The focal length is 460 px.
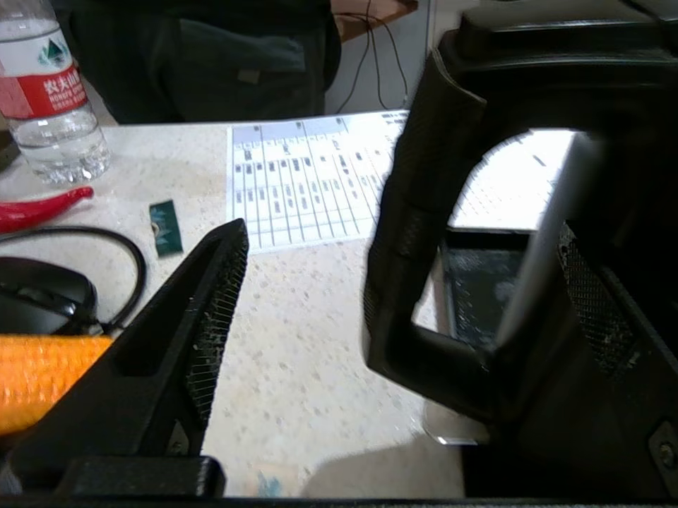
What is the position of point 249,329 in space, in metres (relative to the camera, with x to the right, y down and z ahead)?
(-0.054, 0.046, 0.283)

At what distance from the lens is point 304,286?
30.9cm

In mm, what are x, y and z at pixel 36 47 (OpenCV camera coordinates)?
(-225, -154, 355)

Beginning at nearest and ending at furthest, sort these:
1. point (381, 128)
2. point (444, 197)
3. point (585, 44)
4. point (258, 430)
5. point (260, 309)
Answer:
1. point (585, 44)
2. point (444, 197)
3. point (258, 430)
4. point (260, 309)
5. point (381, 128)

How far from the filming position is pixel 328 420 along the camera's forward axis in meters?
0.239

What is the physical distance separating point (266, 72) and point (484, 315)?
445mm

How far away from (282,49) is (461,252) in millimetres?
393

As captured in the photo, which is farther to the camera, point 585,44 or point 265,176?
point 265,176

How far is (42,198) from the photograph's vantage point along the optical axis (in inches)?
15.85

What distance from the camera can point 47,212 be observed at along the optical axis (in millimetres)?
365

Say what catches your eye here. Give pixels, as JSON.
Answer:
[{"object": "water bottle", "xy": [30, 85]}]

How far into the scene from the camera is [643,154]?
4.17 inches

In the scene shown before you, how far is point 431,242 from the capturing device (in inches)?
5.00

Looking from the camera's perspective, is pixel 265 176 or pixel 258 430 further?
pixel 265 176

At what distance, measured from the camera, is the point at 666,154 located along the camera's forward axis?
10.3 cm

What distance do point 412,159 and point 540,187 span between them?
1.023 ft

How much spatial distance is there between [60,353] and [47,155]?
24.6cm

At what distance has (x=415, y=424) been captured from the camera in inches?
9.20
